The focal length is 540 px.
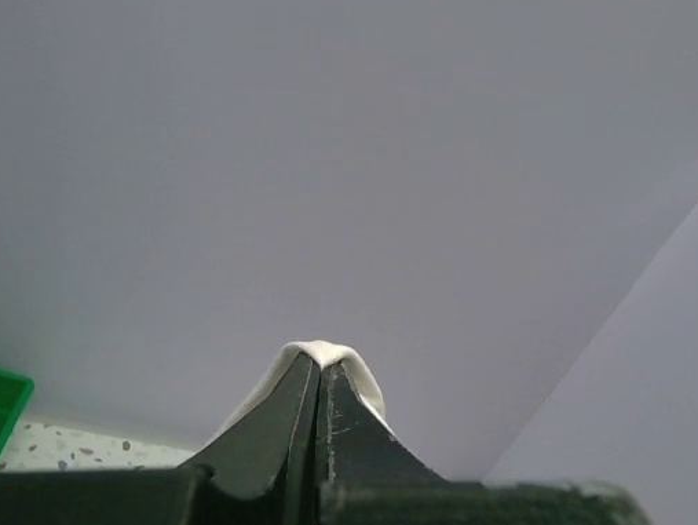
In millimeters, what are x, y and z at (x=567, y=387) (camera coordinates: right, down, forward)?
(452, 259, 1095)

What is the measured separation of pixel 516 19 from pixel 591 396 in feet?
2.34

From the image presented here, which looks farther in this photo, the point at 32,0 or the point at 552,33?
the point at 552,33

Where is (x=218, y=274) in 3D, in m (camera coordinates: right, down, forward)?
(-0.194, 0.019, 0.797)

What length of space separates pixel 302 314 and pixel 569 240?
483 millimetres

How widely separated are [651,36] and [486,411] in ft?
2.38

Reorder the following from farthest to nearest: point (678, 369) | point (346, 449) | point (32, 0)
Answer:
point (678, 369), point (32, 0), point (346, 449)

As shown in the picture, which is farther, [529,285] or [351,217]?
[529,285]

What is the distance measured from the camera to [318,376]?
12.2 cm

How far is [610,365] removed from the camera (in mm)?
1027

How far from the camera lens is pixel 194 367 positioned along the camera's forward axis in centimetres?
86.0

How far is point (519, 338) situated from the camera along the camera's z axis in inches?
40.13

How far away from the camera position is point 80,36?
61.4cm

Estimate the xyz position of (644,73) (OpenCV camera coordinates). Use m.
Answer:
(0.456, -0.291, 0.824)

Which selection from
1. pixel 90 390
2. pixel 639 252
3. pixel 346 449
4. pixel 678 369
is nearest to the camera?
pixel 346 449

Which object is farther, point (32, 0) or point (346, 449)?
point (32, 0)

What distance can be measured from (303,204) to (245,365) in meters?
0.29

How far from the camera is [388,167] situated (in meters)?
0.79

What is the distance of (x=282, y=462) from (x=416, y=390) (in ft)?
3.18

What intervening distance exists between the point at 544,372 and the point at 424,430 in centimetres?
27.1

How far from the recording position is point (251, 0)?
25.13 inches

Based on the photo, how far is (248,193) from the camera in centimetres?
75.1

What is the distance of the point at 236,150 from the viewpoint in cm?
71.9
